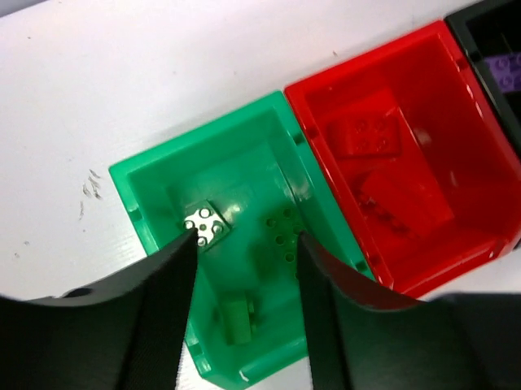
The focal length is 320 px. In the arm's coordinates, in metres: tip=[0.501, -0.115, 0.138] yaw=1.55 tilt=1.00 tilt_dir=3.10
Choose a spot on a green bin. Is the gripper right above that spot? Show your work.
Green bin: pixel (204, 134)
Going straight down, the gripper lands at: (250, 234)
Offset right in the picture ≈ -0.028 m
Offset up in the picture ≈ 0.062 m
Picture right, in the arm's axes = (cos(yaw), sin(yaw)) = (cos(1.55), sin(1.55)) = (0.021, 1.000)
Picture up, in the arm's axes = (-sin(yaw), cos(yaw)) = (-1.000, 0.021)
Move = offset right × picture right + offset up × picture up = -0.028 × (0.021, 1.000) + 0.062 × (-1.000, 0.021) = (-0.063, -0.027) m
New position = tip + move = (0.501, -0.115) + (-0.063, -0.027) = (0.438, -0.142) m
Distance to move = √((-0.063)² + (-0.027)²) = 0.069 m
Lined up (within 0.02 m)? 0.069 ≥ 0.02, so no
